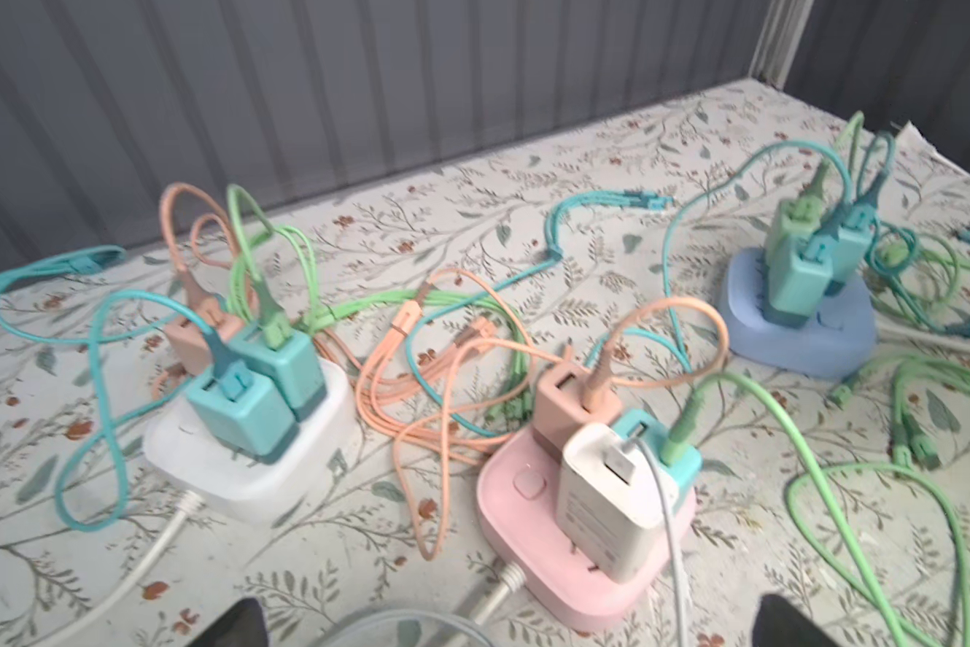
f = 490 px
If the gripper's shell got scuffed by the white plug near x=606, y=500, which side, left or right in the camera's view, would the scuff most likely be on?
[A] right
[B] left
A
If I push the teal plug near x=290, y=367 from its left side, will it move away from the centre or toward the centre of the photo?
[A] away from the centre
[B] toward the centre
B
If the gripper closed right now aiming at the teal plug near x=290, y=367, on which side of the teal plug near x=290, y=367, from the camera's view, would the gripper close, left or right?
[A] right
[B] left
A
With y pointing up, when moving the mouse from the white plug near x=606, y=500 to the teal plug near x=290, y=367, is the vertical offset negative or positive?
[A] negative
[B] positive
B
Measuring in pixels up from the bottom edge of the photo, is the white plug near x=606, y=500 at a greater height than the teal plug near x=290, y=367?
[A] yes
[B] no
B
